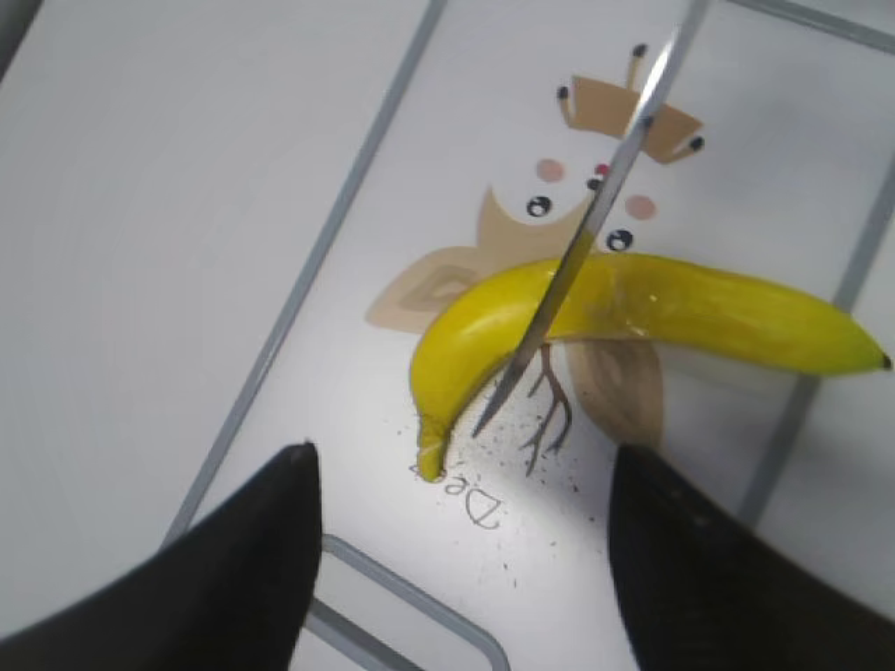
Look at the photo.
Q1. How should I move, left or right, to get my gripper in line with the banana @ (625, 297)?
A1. Right!

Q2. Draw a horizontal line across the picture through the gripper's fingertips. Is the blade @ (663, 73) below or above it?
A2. In the picture, the blade @ (663, 73) is above the gripper's fingertips.

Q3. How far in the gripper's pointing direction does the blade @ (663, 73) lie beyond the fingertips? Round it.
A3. Something like 9 inches.

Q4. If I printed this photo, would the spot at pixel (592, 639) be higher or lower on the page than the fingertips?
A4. In the photo, the spot at pixel (592, 639) appears lower than the fingertips.

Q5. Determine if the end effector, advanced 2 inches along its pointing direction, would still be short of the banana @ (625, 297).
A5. Yes

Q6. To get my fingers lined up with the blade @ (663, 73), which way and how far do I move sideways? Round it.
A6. 4 inches right or so.

